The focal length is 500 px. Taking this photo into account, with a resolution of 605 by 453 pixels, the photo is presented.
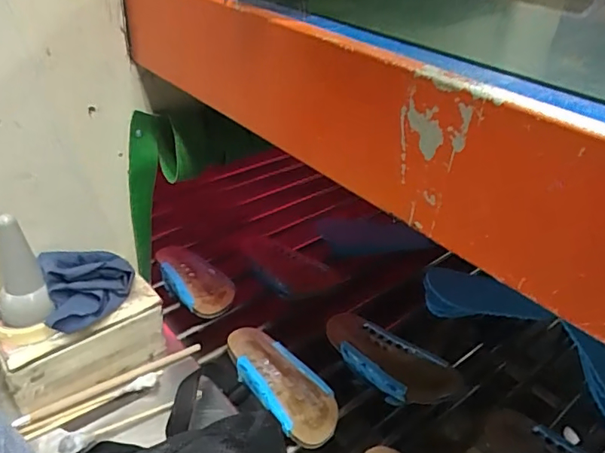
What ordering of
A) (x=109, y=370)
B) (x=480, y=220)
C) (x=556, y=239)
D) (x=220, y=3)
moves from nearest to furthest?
(x=556, y=239), (x=480, y=220), (x=220, y=3), (x=109, y=370)

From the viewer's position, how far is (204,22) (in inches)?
17.58

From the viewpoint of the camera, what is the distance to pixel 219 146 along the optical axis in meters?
0.664

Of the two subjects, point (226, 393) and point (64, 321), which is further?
point (226, 393)

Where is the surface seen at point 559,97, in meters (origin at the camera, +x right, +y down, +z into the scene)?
(0.132, -0.066, 0.263)

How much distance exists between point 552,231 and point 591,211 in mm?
23

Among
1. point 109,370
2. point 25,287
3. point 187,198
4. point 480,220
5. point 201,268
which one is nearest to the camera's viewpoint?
point 480,220

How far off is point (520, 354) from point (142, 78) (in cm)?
104.3

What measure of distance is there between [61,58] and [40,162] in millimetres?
133

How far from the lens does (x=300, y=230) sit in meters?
1.035

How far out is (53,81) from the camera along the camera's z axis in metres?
0.544

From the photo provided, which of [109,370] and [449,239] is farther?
[109,370]

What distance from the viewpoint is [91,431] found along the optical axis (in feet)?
1.926

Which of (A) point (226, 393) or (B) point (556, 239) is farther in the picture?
(A) point (226, 393)

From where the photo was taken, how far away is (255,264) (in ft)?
3.164

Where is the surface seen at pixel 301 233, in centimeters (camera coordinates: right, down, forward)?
(-0.2, 1.5, 103.8)

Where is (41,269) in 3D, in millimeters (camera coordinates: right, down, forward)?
(-316, 52, 601)

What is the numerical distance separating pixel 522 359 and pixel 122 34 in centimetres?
110.8

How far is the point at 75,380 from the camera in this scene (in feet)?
2.018

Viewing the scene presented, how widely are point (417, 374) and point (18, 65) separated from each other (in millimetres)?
632

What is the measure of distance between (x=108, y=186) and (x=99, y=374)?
245 mm

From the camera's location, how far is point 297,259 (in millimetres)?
932

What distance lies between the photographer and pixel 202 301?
0.806 metres
